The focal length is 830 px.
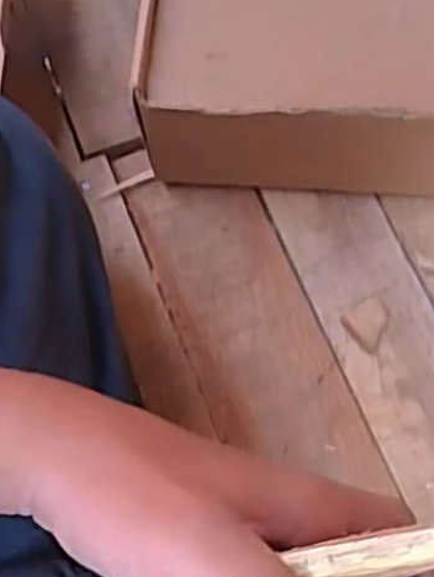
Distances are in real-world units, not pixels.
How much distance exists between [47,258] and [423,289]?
0.948ft

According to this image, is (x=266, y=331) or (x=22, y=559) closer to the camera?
(x=22, y=559)

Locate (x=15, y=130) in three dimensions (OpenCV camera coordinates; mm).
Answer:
(-84, -67, 349)

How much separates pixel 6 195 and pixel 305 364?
252mm

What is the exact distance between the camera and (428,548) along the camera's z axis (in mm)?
208

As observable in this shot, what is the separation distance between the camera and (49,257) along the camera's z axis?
333 mm

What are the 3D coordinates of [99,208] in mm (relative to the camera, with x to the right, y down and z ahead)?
(-81, -55, 572)

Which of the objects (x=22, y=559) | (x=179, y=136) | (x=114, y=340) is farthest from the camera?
(x=179, y=136)

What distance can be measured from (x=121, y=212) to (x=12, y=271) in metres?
0.256

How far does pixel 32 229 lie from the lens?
328mm

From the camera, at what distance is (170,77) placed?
1.642 feet

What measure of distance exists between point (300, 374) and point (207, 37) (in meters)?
0.218

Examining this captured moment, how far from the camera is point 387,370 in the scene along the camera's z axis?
1.700 feet

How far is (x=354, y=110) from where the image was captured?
18.51 inches

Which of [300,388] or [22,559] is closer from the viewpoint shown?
[22,559]

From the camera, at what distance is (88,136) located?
60.4cm

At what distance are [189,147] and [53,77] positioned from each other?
0.521ft

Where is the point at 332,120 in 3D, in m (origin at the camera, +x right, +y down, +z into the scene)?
(0.067, -0.098, 0.478)

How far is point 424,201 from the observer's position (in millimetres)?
558

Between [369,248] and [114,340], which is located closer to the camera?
[114,340]

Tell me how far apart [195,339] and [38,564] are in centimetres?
24.4

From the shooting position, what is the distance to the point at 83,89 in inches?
24.18

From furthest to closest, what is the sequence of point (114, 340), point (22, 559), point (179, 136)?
point (179, 136), point (114, 340), point (22, 559)
